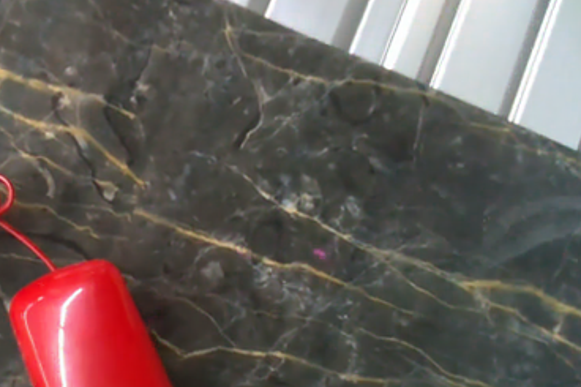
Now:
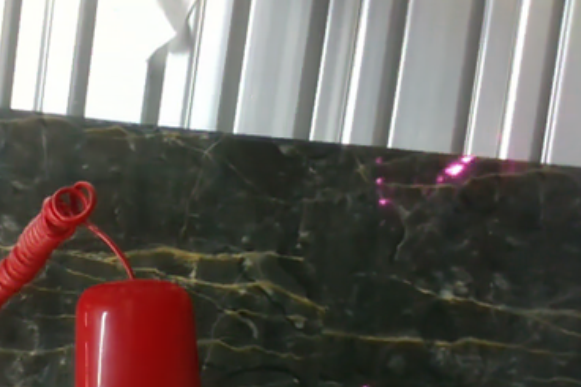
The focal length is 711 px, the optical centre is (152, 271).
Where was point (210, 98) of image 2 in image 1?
out of view
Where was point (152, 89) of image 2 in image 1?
out of view
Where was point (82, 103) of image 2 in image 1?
out of view
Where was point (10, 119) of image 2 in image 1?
out of view
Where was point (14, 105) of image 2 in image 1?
out of view
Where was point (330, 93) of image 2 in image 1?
out of view
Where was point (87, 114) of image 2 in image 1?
out of view
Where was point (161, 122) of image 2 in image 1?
out of view
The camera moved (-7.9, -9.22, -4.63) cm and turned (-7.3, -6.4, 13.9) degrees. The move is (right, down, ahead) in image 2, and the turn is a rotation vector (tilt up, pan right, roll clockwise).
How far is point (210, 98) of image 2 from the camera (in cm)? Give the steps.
In image 1: out of view, so can't triangulate
Depth by eye ~ 37.7 cm
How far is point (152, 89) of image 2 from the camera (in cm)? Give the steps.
In image 1: out of view, so can't triangulate
Depth by eye ~ 37.8 cm
